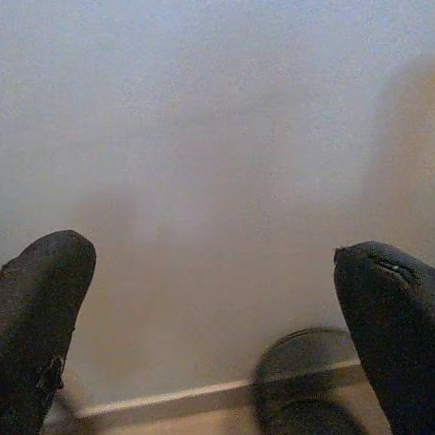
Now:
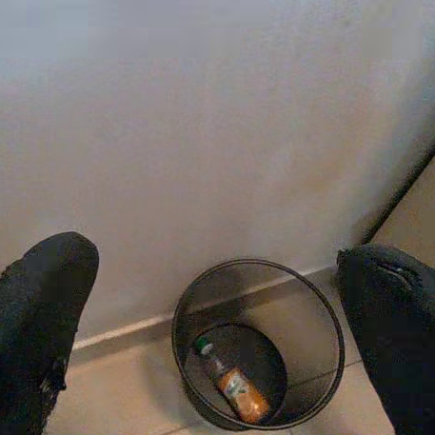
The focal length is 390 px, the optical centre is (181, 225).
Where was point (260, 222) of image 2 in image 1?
hidden
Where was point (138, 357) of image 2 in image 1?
[227, 424]
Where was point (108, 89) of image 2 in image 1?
[221, 175]
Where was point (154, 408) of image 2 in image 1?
out of view
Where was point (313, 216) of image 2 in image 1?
hidden
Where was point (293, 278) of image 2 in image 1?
hidden
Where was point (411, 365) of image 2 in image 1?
on the gripper
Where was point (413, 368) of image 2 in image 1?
on the gripper
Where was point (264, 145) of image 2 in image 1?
[347, 225]
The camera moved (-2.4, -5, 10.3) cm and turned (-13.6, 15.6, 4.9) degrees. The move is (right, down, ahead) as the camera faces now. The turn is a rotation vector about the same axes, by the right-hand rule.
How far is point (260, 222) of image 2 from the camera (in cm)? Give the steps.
Same point in image 1: hidden, so can't triangulate
Estimated depth ~ 56.5 cm
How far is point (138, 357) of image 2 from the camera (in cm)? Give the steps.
Same point in image 1: (227, 424)
Lens distortion: small
Without the rotation = (227, 424) rotated by (13.6, -15.6, -4.9) degrees = (132, 318)
Shift in y = 318 - 357 = -39 px
Pixels from centre = 318 - 225 = 93 px
Depth = (focal length * move down - pixels from centre * move ahead) / shift = (390 * (-5) - 93 * 10.3) / (-39) = (-1950 - 957.9) / (-39) = -2907.9 / (-39) = 74.6 cm
